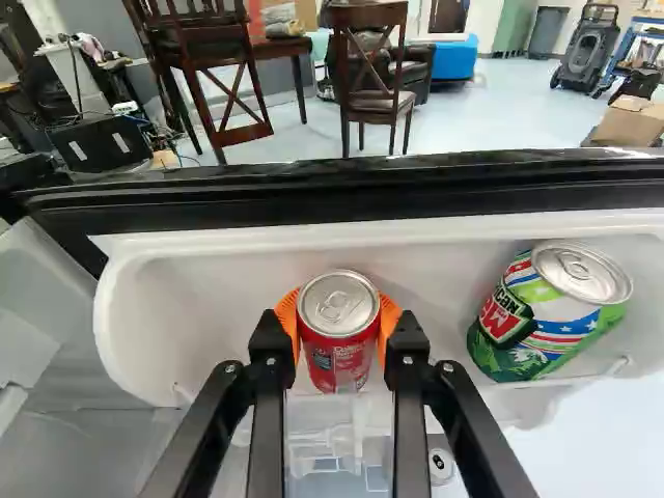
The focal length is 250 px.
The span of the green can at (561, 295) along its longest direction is 11.8 centimetres.
